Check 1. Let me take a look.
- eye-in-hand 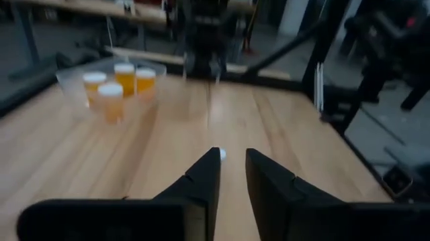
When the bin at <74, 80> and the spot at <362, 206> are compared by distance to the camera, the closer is the spot at <362, 206>.
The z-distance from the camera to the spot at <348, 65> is 388.7 centimetres.
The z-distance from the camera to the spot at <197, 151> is 40.5 centimetres.
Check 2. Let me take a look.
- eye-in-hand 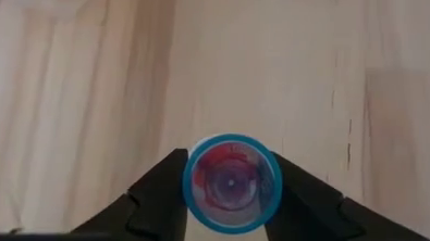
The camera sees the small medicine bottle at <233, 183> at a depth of 8.8 centimetres.
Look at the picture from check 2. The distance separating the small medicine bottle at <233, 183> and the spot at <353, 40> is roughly 13.6 centimetres.
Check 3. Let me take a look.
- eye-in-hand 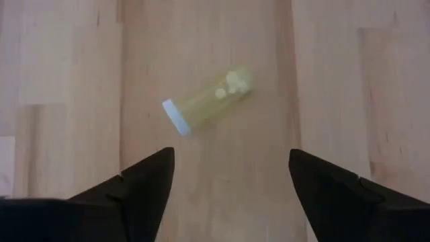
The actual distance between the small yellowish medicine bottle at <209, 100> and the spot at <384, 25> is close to 14.2 centimetres.
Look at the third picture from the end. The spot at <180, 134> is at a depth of 43.8 centimetres.
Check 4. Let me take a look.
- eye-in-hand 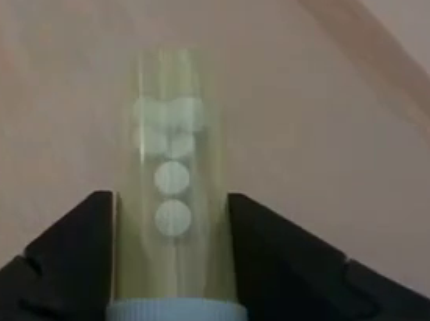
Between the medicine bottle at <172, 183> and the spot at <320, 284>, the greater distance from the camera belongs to the medicine bottle at <172, 183>.
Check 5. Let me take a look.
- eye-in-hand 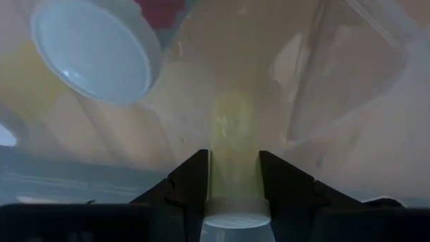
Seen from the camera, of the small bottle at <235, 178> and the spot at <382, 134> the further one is the spot at <382, 134>.
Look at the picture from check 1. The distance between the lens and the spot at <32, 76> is 220.7 centimetres.
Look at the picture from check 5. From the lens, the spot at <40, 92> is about 16.1 centimetres away.
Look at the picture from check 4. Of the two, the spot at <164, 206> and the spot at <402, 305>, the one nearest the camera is the spot at <402, 305>.
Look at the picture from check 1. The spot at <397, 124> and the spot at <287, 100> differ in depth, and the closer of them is the spot at <287, 100>.
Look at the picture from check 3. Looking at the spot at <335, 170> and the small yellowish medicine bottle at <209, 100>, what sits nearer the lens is the spot at <335, 170>.
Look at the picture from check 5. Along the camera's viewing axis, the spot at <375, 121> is 13.3 centimetres out.
